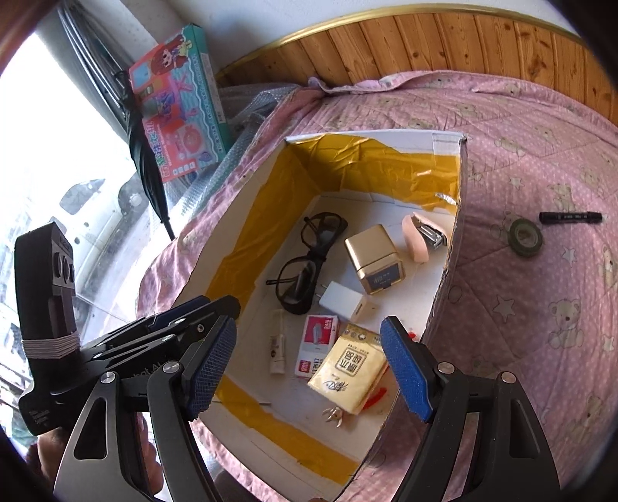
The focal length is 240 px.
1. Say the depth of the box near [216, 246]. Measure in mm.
251 mm.
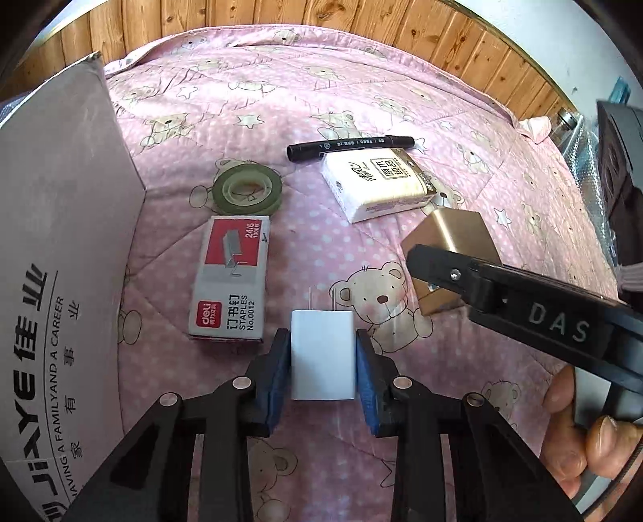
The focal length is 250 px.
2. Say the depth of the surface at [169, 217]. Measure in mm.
143 mm.
